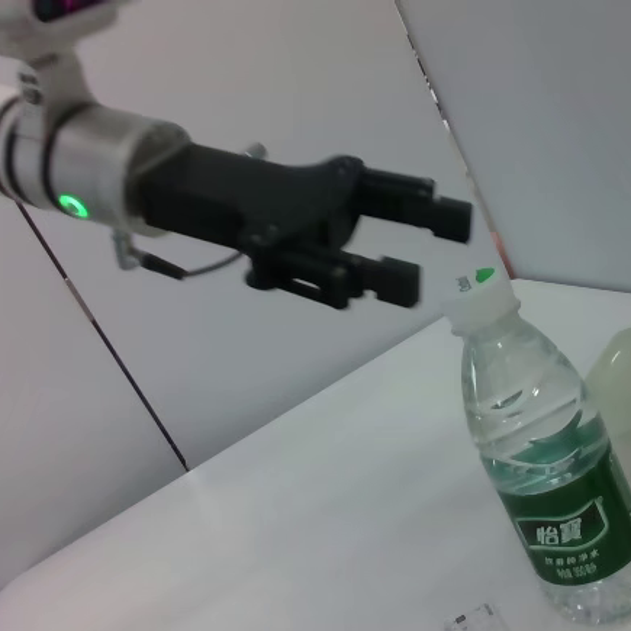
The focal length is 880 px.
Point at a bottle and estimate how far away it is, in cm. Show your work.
Position in the image: (538, 431)
Endpoints: (470, 274), (618, 618)
Size in pixels = √((618 - 470)² + (618 - 274)²) = 374 px
True size ≈ 18.1 cm
Depth = focal length × true size / size in pixels = 880 × 18.1 / 374 = 42.6 cm
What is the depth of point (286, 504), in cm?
69.8
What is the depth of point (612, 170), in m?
0.72
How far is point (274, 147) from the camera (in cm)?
86.2
